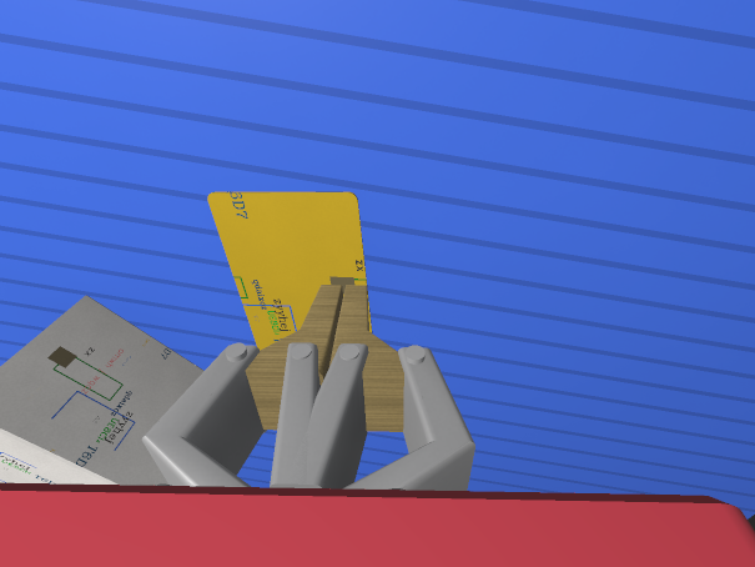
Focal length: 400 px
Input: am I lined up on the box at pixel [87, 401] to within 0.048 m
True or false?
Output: false
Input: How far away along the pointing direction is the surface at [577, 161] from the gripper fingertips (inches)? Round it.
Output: 1 in
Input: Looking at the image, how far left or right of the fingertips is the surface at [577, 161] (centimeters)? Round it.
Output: right: 7 cm
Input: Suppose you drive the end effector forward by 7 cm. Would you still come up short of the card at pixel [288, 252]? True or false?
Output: false
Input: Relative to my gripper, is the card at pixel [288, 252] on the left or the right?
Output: left
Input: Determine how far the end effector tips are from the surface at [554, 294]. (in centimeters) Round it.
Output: 8 cm
